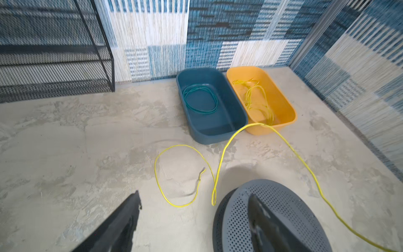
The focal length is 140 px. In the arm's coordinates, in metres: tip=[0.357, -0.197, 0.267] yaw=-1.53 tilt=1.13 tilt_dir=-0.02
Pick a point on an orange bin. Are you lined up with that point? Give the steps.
Orange bin: at (268, 130)
Where the gripper would land if it went straight down: (176, 227)
Gap right in the picture ≈ 0.253 m
Gap up in the picture ≈ 0.213 m
Picture right, in the arm's axes = (cos(yaw), sin(yaw)) = (cos(-1.53), sin(-1.53)) = (0.041, -0.999)
Picture up, in the arm's axes = (-sin(yaw), cos(yaw)) = (0.999, 0.041)
Move = gap right × picture right + gap up × picture up = 0.253 × (0.041, -0.999) + 0.213 × (0.999, 0.041) = (0.223, -0.244) m
New position = tip + move = (0.357, -0.197) + (0.223, -0.244) = (0.580, -0.441) m
Length of the move = √(0.223² + (-0.244)²) = 0.331 m
Lined up (within 0.02 m)? 0.331 ≥ 0.02, so no
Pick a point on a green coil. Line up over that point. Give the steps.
Green coil: at (201, 88)
Where the gripper would land if it went straight down: (176, 227)
Gap right in the picture ≈ 0.066 m
Gap up in the picture ≈ 0.383 m
Picture right, in the arm's axes = (cos(yaw), sin(yaw)) = (cos(-1.53), sin(-1.53)) = (0.041, -0.999)
Picture up, in the arm's axes = (-sin(yaw), cos(yaw)) = (0.999, 0.041)
Move = gap right × picture right + gap up × picture up = 0.066 × (0.041, -0.999) + 0.383 × (0.999, 0.041) = (0.385, -0.050) m
New position = tip + move = (0.357, -0.197) + (0.385, -0.050) = (0.742, -0.247) m
Length of the move = √(0.385² + (-0.050)²) = 0.388 m
Already lined up (within 0.02 m)? 0.388 ≥ 0.02, so no
